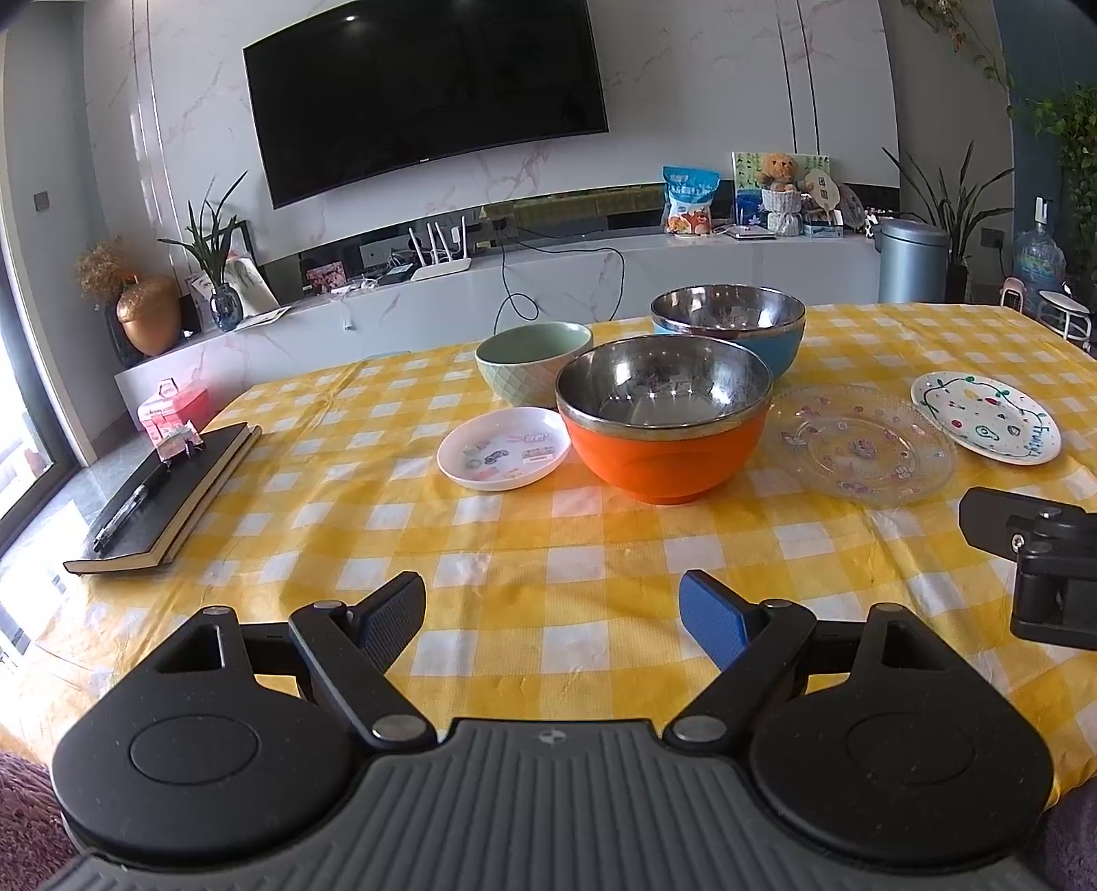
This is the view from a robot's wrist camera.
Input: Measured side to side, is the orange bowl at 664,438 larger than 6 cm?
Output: yep
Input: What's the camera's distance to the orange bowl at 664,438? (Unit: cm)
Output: approximately 24.4 cm
